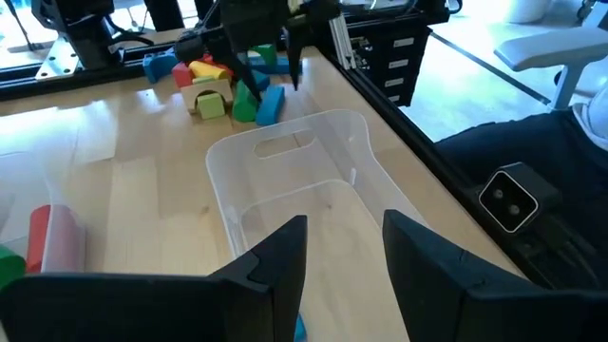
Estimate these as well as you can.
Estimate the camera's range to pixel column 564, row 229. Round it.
Around 0.23 meters.
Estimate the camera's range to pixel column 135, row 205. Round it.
Around 0.31 meters.
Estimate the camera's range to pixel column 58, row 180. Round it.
Around 0.34 meters.
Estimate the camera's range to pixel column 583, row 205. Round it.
Around 0.48 meters.
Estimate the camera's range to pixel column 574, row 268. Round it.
Around 0.23 meters.
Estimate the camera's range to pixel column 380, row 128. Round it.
Around 0.39 meters.
